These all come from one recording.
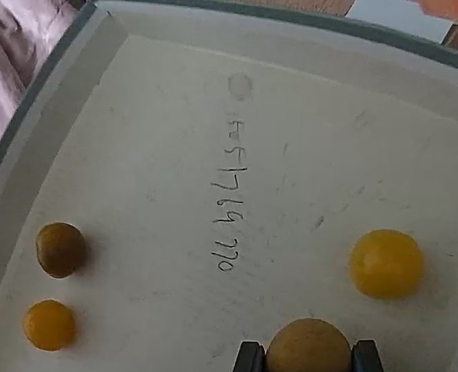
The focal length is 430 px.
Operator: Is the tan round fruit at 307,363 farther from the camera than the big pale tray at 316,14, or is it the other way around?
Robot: The big pale tray
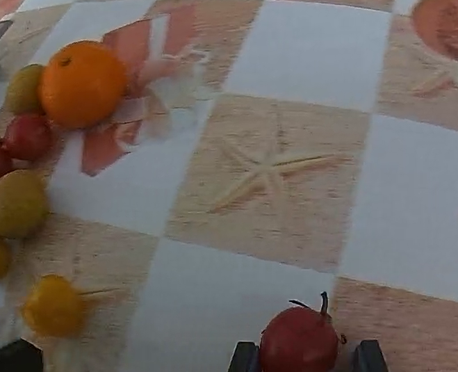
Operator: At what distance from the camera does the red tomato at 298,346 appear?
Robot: 10.5 cm
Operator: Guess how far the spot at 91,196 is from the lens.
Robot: 16.9 cm
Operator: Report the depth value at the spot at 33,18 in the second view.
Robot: 25.4 cm
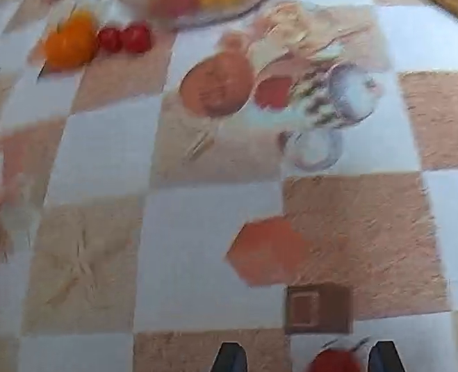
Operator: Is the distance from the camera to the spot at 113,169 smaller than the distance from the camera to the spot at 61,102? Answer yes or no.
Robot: Yes
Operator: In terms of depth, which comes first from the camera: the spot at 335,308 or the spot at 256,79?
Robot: The spot at 335,308
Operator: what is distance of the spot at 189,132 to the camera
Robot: 21.8 cm
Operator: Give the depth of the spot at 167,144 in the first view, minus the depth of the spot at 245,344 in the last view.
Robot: 2.7 cm
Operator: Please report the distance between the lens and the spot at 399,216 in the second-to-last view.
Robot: 13.6 cm
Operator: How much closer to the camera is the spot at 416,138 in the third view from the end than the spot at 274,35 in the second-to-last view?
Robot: 5.4 cm
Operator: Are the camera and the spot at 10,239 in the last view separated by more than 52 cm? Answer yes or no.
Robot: No
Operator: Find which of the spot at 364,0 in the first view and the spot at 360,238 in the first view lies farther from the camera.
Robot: The spot at 364,0 in the first view
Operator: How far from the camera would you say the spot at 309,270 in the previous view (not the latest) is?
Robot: 13.4 cm
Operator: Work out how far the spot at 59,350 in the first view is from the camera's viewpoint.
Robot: 17.1 cm
